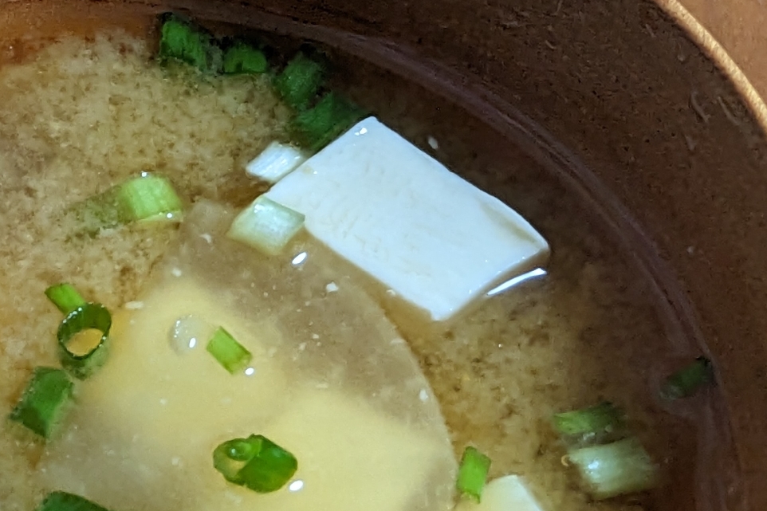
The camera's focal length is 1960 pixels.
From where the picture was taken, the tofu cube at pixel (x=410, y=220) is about 7.6 inches away.
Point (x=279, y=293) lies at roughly 7.5 inches from the camera.
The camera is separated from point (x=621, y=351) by 7.5 inches.
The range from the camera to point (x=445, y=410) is 7.3 inches.
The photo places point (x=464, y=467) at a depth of 7.1 inches.
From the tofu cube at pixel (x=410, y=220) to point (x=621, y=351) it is 1.0 inches.
